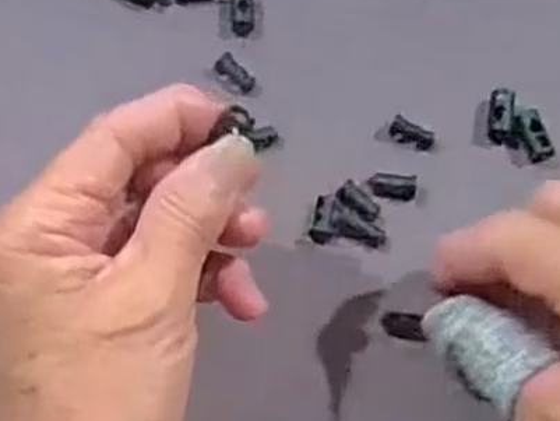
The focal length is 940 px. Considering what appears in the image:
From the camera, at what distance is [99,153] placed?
262 mm

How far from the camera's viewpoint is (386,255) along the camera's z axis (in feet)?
1.083

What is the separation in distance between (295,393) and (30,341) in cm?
10.6

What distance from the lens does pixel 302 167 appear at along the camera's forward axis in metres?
0.347

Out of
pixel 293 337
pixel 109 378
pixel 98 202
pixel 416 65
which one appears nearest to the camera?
pixel 109 378

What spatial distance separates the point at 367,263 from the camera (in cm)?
32.9

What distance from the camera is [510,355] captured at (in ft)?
0.879

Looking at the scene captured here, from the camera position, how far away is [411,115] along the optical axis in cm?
35.7

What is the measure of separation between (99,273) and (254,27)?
153 millimetres

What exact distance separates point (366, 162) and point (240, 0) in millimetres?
82

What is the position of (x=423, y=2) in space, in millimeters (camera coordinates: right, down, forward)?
(56, -81, 375)

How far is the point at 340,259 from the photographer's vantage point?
1.080 feet

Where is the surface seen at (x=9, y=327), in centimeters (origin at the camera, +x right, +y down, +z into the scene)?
(-7.0, 3.0, 24.0)

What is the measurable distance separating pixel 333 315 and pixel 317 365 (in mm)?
18

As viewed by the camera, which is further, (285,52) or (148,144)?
(285,52)

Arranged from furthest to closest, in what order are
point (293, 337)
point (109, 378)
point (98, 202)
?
1. point (293, 337)
2. point (98, 202)
3. point (109, 378)

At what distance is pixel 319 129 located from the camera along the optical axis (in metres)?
0.354

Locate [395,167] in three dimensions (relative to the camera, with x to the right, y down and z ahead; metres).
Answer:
(0.042, -0.016, 0.348)

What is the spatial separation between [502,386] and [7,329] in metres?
0.137

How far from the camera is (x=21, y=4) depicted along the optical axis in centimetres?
36.9

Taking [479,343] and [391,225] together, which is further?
[391,225]

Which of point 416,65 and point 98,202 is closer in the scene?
point 98,202

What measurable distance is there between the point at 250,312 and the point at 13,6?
16.8 cm
